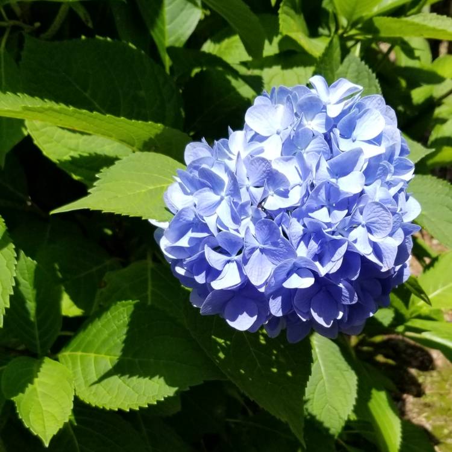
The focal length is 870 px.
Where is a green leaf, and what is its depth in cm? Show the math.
Pixel: (134, 358)
Endpoints: (60, 360), (206, 357)
Size in pixels = √((206 − 60)² + (360 − 357)²) = 146 px
True size ≈ 9.5 cm
Distance = focal length × true size / size in pixels = 870 × 9.5 / 146 = 56.6 cm
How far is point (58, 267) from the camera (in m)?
0.665
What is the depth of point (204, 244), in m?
0.484
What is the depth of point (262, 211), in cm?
48.0
